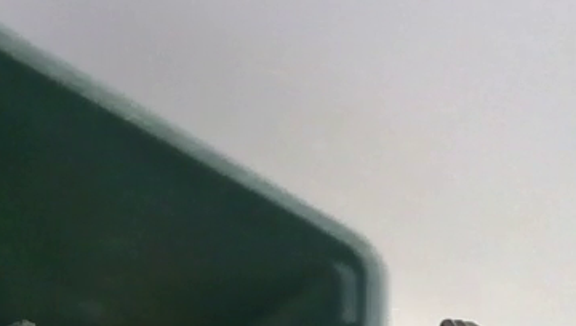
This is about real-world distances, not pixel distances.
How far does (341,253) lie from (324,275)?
0.018m

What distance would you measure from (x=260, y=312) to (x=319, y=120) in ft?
0.584

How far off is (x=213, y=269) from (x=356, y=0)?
20.1 cm

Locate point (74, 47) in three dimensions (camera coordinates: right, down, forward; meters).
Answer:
(-0.155, -0.083, 0.511)

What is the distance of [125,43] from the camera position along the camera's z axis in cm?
50.6

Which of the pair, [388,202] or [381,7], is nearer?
[381,7]

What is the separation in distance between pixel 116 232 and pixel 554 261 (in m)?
0.391

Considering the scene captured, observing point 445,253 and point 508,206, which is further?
point 445,253

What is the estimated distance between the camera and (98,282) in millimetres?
413

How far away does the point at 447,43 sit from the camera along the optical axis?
47.9 cm

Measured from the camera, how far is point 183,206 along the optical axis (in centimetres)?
37.0

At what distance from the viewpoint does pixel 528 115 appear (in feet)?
1.666

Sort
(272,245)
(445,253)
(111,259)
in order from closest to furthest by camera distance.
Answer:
(272,245) < (111,259) < (445,253)

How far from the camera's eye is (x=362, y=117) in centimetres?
52.4

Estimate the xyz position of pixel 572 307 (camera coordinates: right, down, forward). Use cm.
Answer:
(26.1, 13.3, 63.0)

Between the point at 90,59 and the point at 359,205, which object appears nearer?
the point at 90,59

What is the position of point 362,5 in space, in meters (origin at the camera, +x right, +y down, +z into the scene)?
(0.048, -0.101, 0.469)

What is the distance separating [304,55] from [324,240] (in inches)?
6.78

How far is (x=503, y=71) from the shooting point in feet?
1.596

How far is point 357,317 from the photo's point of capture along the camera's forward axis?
0.348m

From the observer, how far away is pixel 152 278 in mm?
405

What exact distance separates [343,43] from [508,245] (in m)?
0.235

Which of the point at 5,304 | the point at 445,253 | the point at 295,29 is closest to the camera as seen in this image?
the point at 5,304
